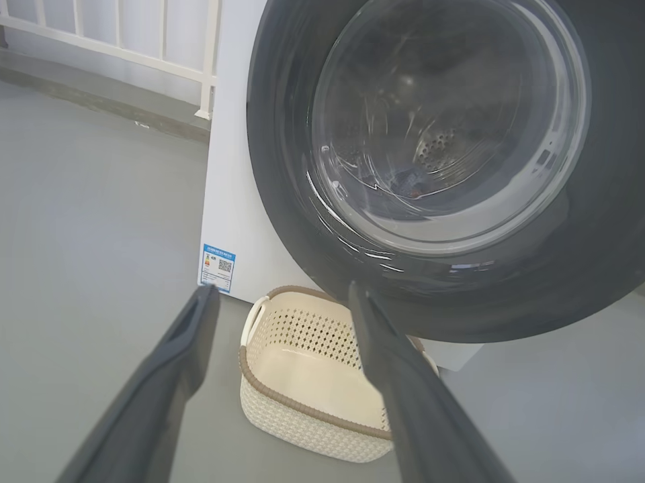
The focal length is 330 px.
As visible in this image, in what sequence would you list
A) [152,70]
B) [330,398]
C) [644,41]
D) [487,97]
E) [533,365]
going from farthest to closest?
[152,70] > [533,365] > [330,398] > [487,97] > [644,41]

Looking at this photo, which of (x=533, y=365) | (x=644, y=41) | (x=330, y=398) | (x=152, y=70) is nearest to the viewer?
(x=644, y=41)

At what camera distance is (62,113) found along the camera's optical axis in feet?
3.255

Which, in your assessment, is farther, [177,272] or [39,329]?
[177,272]

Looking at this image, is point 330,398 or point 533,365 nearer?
point 330,398

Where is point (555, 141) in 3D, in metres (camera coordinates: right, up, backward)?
(0.303, 0.130, -0.438)

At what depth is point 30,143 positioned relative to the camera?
0.850m

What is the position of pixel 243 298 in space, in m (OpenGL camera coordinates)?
(-0.156, -0.115, -0.648)

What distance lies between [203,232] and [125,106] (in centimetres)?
78.3

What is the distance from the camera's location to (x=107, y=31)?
0.998m

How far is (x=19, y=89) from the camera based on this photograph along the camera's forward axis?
3.435ft

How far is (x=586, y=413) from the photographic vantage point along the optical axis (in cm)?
72.3

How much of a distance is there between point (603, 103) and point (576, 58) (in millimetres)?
59

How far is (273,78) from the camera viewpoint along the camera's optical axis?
40.0 centimetres

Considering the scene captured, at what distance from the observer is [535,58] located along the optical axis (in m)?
0.392

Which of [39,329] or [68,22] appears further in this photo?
[68,22]

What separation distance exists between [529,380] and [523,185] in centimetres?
51.2

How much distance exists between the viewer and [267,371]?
22.47 inches

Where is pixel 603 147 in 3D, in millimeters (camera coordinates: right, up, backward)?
(321, 108, -387)

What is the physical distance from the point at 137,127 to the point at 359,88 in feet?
3.069

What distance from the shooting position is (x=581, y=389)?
0.783 m

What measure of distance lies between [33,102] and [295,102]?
3.780 ft

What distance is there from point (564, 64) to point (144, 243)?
0.784 meters
